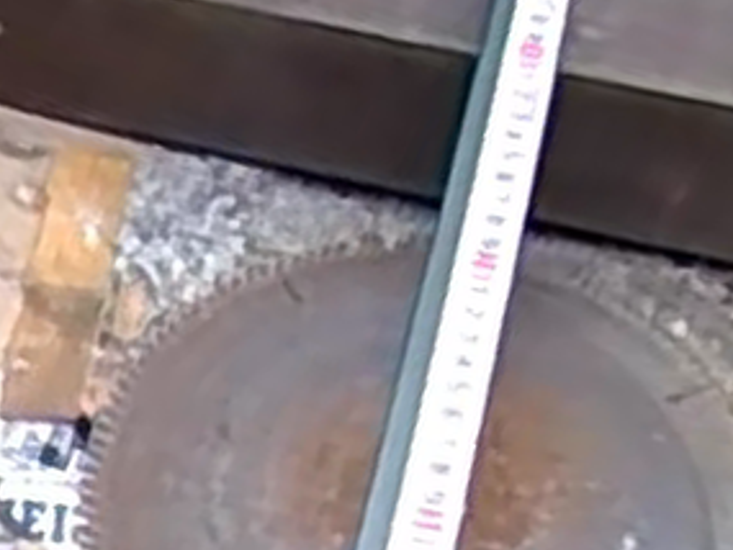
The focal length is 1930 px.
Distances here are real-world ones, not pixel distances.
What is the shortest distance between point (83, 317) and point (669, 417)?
8.72 inches

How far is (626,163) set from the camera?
0.738 m

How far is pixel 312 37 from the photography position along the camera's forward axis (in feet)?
2.367

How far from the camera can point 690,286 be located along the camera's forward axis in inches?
30.56

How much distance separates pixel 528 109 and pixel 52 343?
197 mm

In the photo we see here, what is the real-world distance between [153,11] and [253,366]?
141mm

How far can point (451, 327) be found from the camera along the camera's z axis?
0.589 metres

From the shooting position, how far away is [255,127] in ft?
2.520

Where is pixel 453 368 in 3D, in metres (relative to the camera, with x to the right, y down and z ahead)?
(0.026, 0.028, 0.579)

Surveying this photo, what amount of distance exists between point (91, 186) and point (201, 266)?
5.7cm

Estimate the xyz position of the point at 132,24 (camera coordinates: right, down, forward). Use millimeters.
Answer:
(-90, -97, 738)

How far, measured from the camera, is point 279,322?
738mm

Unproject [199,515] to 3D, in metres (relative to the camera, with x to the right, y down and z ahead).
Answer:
(-0.058, 0.084, 0.669)

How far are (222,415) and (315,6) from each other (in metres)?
0.157

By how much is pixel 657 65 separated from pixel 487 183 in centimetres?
12.0

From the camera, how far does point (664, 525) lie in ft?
2.255

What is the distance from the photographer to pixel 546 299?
0.759m

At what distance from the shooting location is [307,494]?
0.676 meters
